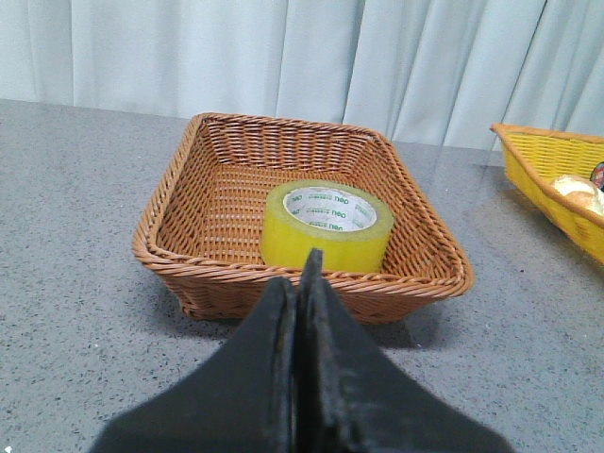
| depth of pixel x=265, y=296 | 100 mm |
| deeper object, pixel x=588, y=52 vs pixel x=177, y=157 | pixel x=588, y=52 |
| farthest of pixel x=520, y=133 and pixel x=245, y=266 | pixel x=520, y=133 |
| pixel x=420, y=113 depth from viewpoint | 802 mm |
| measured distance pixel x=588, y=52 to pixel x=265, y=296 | 877 mm |
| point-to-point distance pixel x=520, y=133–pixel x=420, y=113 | 171 mm |
